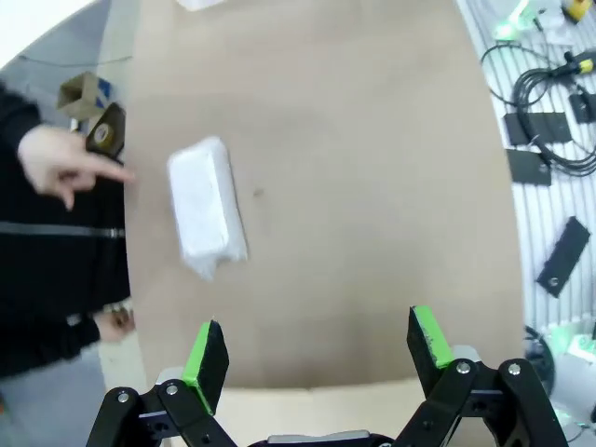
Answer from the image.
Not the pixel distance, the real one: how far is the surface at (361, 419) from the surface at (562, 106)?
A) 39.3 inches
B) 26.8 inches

B

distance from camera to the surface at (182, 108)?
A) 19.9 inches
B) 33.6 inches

A

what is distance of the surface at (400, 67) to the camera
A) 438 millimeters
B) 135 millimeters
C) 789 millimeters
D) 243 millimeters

A

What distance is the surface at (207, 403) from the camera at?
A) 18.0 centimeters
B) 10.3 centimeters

B

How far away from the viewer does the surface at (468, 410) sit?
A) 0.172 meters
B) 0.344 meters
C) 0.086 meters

C

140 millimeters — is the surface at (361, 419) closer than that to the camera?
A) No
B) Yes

A

